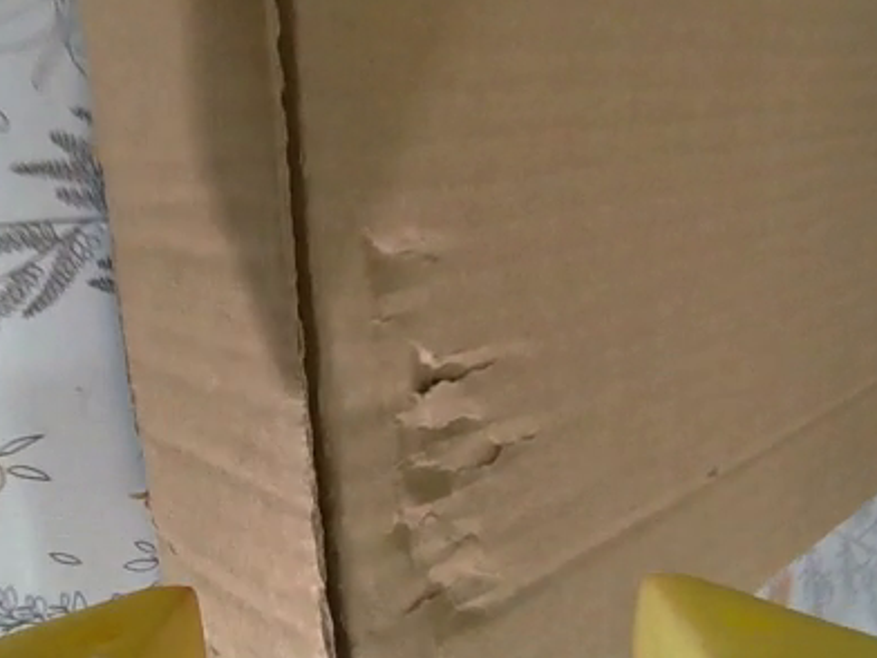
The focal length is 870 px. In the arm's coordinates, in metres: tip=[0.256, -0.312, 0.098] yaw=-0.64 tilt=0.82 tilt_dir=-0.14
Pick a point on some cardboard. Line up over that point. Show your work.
Cardboard: at (542, 142)
Spot straight below the gripper: (253, 545)
Error right in the image ≈ 0.046 m
Error up in the image ≈ 0.055 m
Image right, in the arm's axes = (cos(yaw), sin(yaw)) = (cos(-0.64), sin(-0.64)) = (0.802, -0.597)
Image up, in the arm's axes = (-sin(yaw), cos(yaw)) = (0.597, 0.802)
Move = error right · image right + error up · image up = 0.046 · (0.802, -0.597) + 0.055 · (0.597, 0.802) = (0.070, 0.017) m
Target = tip + move = (0.256, -0.312) + (0.070, 0.017) = (0.326, -0.295) m
Distance to move = √(0.070² + 0.017²) = 0.072 m
Already lined up (within 0.02 m)? 0.072 ≥ 0.02, so no
